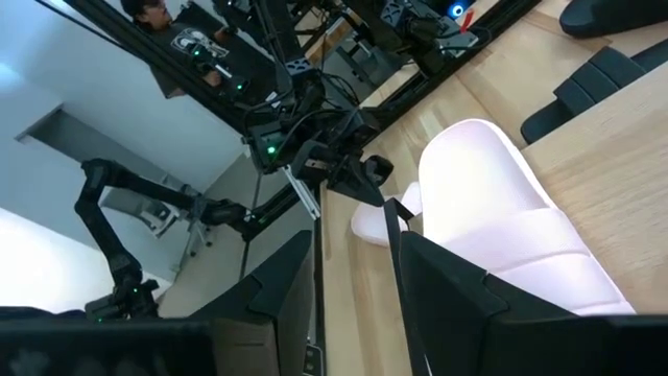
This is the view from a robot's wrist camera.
**Question:** Does the camera see the spot at x=268, y=154 from a shorter distance than the spot at x=61, y=62?
1: Yes
2: No
**Answer:** 1

**Question:** What is the distance between the camera and the spot at x=101, y=125?
1: 4.3 meters
2: 2.1 meters
3: 8.8 meters
**Answer:** 1

**Question:** What's the depth to the spot at x=521, y=189?
1: 1.6 meters
2: 0.4 meters
3: 0.8 meters
4: 0.2 meters
**Answer:** 4

**Question:** Which has the lower depth value, the spot at x=558, y=121 or the spot at x=19, y=107?
1: the spot at x=19, y=107
2: the spot at x=558, y=121
**Answer:** 2

**Question:** Calculate the distance from the spot at x=268, y=154 to the spot at x=19, y=107.
1: 12.2 meters
2: 2.9 meters
3: 7.6 meters
4: 4.7 meters
**Answer:** 4

**Question:** What is the depth value of the spot at x=97, y=276?
1: 3.4 meters
2: 2.1 meters
**Answer:** 1

**Question:** Tell me how far it is between the spot at x=61, y=62 and the spot at x=521, y=189.
1: 10.6 meters
2: 5.1 meters
3: 2.4 meters
**Answer:** 2

